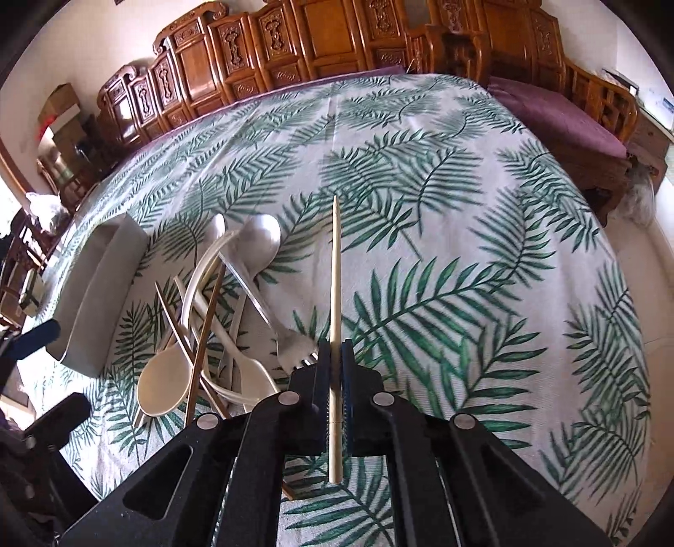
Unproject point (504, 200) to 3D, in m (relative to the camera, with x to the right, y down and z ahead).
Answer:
(0.155, -0.077, 0.194)

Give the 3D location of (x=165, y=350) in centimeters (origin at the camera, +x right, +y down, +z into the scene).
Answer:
(-13.5, 5.3, 16.9)

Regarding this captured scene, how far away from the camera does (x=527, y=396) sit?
11.5 centimetres

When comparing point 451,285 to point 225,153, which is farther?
point 225,153

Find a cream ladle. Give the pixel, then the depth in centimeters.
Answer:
[162, 389], 14.8 centimeters

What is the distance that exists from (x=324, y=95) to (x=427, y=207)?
39.3cm

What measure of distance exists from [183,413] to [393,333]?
0.164 metres

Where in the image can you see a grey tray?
(99, 290)

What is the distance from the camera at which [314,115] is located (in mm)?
364

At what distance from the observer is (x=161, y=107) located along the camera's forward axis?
1001mm

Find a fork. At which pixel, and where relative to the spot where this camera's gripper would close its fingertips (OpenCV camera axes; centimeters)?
(295,351), offset (-2.7, 0.7, 3.4)

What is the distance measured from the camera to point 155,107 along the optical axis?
0.998 meters

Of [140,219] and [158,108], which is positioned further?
[158,108]

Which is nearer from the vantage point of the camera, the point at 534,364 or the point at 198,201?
the point at 534,364

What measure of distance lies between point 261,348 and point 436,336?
0.381 feet

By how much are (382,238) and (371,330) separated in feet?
0.246

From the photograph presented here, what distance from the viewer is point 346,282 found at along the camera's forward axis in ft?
0.605

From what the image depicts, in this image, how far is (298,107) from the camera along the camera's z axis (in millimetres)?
403

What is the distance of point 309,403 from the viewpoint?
80mm

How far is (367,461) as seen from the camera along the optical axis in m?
0.120
